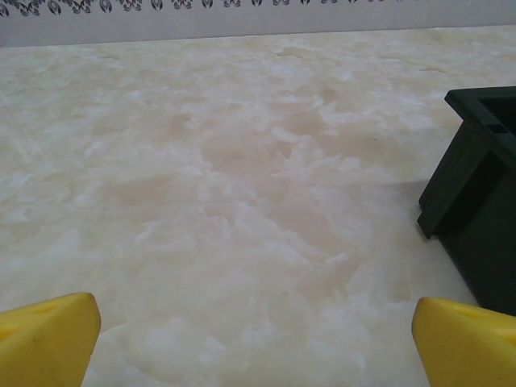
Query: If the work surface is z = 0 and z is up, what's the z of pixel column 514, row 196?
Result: 63mm.
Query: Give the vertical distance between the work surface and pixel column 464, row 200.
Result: 39mm.
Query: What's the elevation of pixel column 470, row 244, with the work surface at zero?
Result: 22mm.
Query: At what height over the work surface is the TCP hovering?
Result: 71mm.
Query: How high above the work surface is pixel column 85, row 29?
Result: 18mm.
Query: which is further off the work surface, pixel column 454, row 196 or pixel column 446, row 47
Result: Pixel column 454, row 196.
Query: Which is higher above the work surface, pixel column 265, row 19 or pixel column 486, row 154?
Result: Pixel column 486, row 154.
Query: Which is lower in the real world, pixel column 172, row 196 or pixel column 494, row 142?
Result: Pixel column 172, row 196.
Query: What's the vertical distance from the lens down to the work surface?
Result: 163mm.
